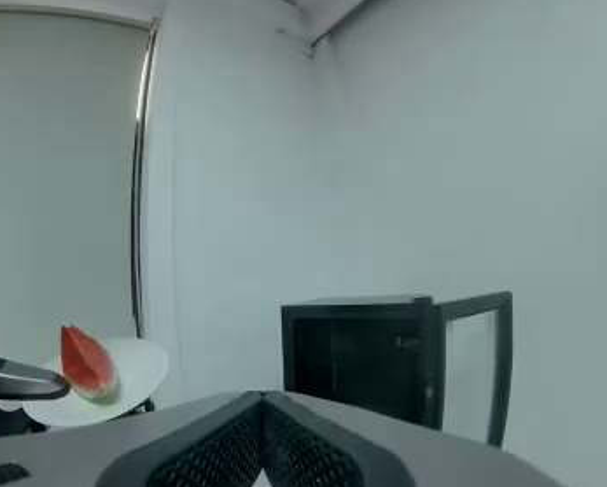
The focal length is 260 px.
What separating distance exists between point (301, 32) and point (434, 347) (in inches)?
76.57

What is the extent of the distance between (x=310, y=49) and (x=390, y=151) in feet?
3.358

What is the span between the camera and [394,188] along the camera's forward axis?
130.4 centimetres

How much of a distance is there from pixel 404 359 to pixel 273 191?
2.999 feet

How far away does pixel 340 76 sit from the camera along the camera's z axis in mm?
1540

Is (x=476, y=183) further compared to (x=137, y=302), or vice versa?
(x=476, y=183)

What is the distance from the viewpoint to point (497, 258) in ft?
3.203

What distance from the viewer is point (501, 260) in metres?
0.967

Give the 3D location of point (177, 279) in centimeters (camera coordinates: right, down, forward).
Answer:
(-46.0, 12.8, 89.2)

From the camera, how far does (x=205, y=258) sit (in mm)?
976

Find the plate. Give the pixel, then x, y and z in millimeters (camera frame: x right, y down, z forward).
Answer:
(123, 368), at (-182, 127, 213)

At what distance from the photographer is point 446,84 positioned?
111.1 centimetres

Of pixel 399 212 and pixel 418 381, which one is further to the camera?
pixel 399 212

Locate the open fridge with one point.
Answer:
(357, 351)

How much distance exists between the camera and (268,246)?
1170 millimetres

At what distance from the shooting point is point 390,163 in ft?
4.335

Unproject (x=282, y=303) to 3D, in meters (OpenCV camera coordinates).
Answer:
(-0.091, 0.270, 1.160)

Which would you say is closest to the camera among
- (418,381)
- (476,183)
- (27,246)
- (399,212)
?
(418,381)

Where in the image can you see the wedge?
(88, 365)

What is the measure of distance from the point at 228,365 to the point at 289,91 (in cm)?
146.6
